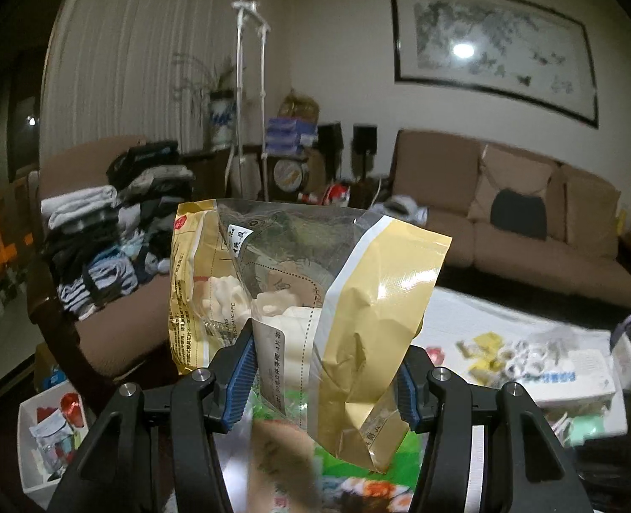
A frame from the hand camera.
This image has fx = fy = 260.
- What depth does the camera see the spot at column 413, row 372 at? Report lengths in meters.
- Around 0.078 m.
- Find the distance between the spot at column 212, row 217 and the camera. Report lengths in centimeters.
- That's 17.4 cm.
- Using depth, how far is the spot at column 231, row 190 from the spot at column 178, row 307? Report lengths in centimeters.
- Just about 111.3 cm.
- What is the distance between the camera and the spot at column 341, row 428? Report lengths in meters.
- 0.086 m from the camera.
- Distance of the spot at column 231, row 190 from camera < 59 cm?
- No.
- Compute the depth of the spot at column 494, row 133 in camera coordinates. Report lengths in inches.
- The depth is 54.0 in.
